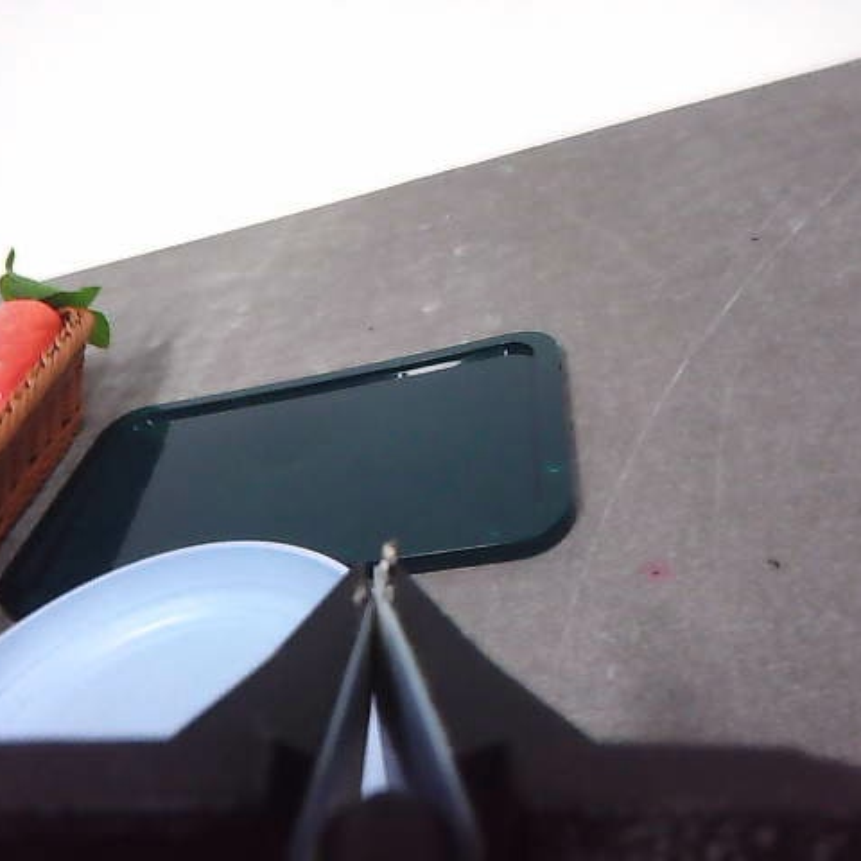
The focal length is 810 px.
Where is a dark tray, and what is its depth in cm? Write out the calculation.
Pixel: (438, 452)
Edges: (43, 518), (571, 437)
Span in pixels = √((571 − 43)² + (518 − 437)²) = 534 px
True span ≈ 26.2 cm
Distance from the camera = focal length × true span ÷ span in pixels = 810 × 26.2 ÷ 534 = 39.7 cm
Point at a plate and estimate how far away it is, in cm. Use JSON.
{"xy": [142, 646], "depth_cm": 31.9}
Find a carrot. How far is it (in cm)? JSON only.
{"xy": [24, 327], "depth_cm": 46.0}
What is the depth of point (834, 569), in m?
0.26
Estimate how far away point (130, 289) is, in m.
0.70
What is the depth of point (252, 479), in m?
0.39
